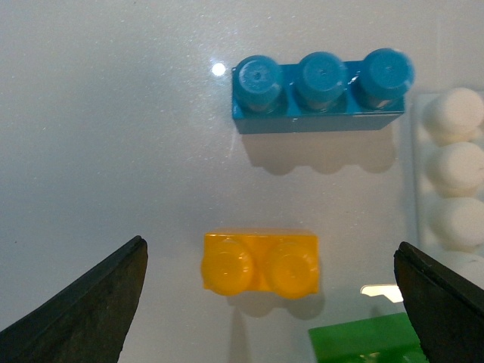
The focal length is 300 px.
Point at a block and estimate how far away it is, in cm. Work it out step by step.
Pixel: (276, 261)
Edges: (202, 261), (318, 264)
Span in pixels = √((318 - 202)² + (264 - 261)²) = 116 px
Actual span ≈ 5.5 cm
Distance = focal length · actual span / span in pixels = 300 · 5.5 / 116 = 14.2 cm
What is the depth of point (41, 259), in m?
0.216
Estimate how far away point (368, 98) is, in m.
0.152
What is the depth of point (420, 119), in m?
0.190
